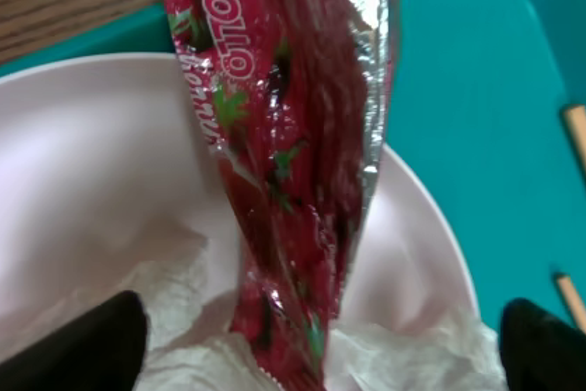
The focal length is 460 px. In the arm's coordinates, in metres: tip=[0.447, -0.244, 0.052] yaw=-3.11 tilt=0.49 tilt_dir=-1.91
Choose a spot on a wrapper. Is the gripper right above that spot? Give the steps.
Wrapper: at (282, 142)
Going straight down, the gripper lands at: (311, 299)
Gap right in the image ≈ -0.007 m
Gap up in the image ≈ 0.037 m
Image right, in the arm's axes = (cos(yaw), sin(yaw)) = (cos(-3.11), sin(-3.11)) = (-1.000, -0.032)
Image up, in the arm's axes = (-sin(yaw), cos(yaw)) = (0.032, -1.000)
Move = gap right * image right + gap up * image up = -0.007 * (-1.000, -0.032) + 0.037 * (0.032, -1.000) = (0.008, -0.037) m
Target = tip + move = (0.447, -0.244) + (0.008, -0.037) = (0.455, -0.281) m
Distance to move = sqrt(0.008^2 + (-0.037)^2) = 0.038 m
Lined up (within 0.02 m)? 0.038 >= 0.02, so no
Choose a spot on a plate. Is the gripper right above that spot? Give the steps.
Plate: at (16, 182)
Going straight down, the gripper lands at: (311, 299)
Gap right in the image ≈ -0.076 m
Gap up in the image ≈ 0.025 m
Image right, in the arm's axes = (cos(yaw), sin(yaw)) = (cos(-3.11), sin(-3.11)) = (-1.000, -0.032)
Image up, in the arm's axes = (-sin(yaw), cos(yaw)) = (0.032, -1.000)
Move = gap right * image right + gap up * image up = -0.076 * (-1.000, -0.032) + 0.025 * (0.032, -1.000) = (0.077, -0.023) m
Target = tip + move = (0.447, -0.244) + (0.077, -0.023) = (0.524, -0.267) m
Distance to move = sqrt(0.077^2 + (-0.023)^2) = 0.080 m
Lined up (within 0.02 m)? 0.080 >= 0.02, so no
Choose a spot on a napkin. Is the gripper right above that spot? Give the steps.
Napkin: at (178, 309)
Going straight down, the gripper lands at: (311, 299)
Gap right in the image ≈ -0.033 m
Gap up in the image ≈ -0.011 m
Image right, in the arm's axes = (cos(yaw), sin(yaw)) = (cos(-3.11), sin(-3.11)) = (-1.000, -0.032)
Image up, in the arm's axes = (-sin(yaw), cos(yaw)) = (0.032, -1.000)
Move = gap right * image right + gap up * image up = -0.033 * (-1.000, -0.032) + (-0.011) * (0.032, -1.000) = (0.033, 0.012) m
Target = tip + move = (0.447, -0.244) + (0.033, 0.012) = (0.480, -0.232) m
Distance to move = sqrt(0.033^2 + 0.012^2) = 0.035 m
Lined up (within 0.02 m)? 0.035 >= 0.02, so no
